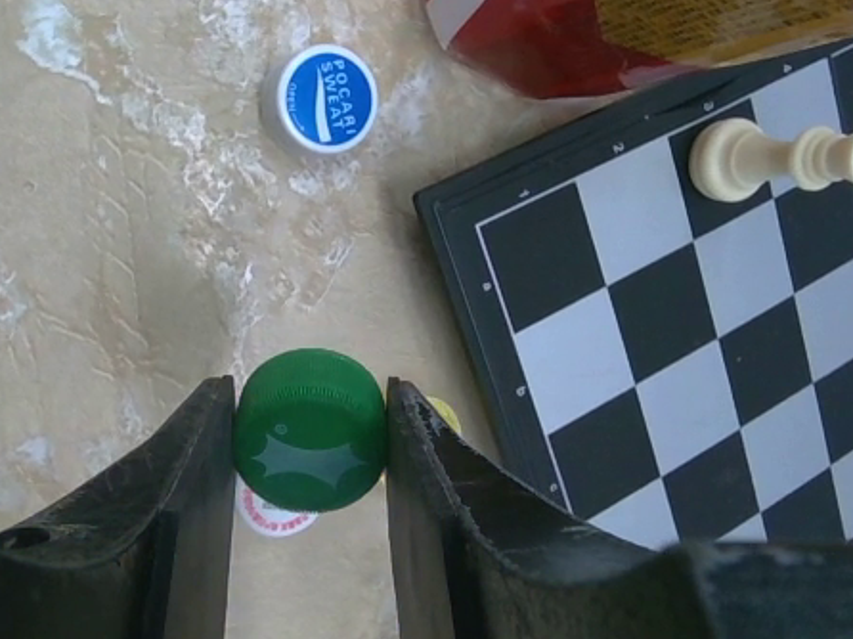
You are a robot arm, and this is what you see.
Question: The green cap at <310, 418> and the white cap at <318, 98>: which of them is farther from the lens?
Answer: the white cap

Question: I'd like to know the width of the white cap at <318, 98>.
Answer: ~1.3 in

